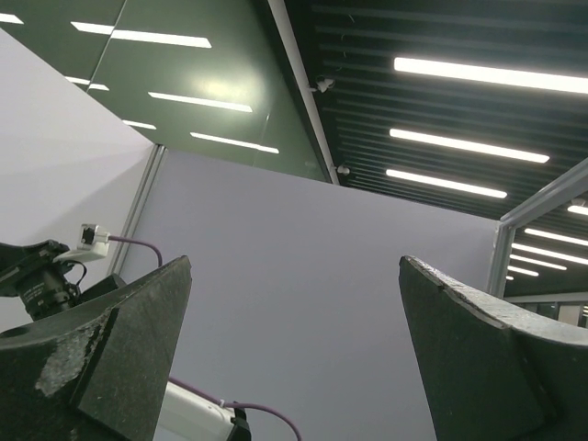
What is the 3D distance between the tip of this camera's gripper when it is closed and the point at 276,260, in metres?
0.87

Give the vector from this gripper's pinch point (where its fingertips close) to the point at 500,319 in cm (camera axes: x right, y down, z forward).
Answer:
(4.9, 0.5, -6.6)

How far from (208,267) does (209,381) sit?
308 mm

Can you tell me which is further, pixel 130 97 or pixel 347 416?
pixel 130 97

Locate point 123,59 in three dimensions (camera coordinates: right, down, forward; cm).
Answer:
(-67.3, -63.6, 137.7)

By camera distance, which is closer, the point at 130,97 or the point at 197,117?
the point at 130,97

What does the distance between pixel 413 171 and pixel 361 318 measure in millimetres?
2778

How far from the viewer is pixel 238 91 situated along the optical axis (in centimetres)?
220.2

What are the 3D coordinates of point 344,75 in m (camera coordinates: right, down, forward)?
(0.340, -1.052, 2.548)

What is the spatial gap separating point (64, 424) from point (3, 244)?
565 mm

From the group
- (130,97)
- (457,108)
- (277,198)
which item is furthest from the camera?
(457,108)

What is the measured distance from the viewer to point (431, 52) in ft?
6.76

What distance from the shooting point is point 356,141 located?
130.78 inches

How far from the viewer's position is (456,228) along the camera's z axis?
94.7 cm

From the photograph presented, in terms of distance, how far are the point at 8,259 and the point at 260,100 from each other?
7.241ft

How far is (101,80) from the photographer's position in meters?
1.30

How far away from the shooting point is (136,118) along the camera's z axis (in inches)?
58.56

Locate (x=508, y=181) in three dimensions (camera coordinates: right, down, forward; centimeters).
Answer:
(177.5, -35.3, 299.0)

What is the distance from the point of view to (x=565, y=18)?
5.222ft

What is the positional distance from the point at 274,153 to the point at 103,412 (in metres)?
2.89

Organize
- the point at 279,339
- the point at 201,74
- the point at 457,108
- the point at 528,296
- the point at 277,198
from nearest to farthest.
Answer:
1. the point at 279,339
2. the point at 277,198
3. the point at 201,74
4. the point at 457,108
5. the point at 528,296

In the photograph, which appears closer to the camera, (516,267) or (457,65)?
(457,65)

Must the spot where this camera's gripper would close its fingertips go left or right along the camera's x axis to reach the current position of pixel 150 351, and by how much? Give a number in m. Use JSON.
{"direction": "left", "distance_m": 0.043}

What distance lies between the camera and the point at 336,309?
941 millimetres

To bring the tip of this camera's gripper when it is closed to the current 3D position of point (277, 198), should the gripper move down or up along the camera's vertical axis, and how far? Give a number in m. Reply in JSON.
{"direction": "up", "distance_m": 0.091}

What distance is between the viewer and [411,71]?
7.018 feet

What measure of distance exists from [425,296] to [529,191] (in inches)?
135.87
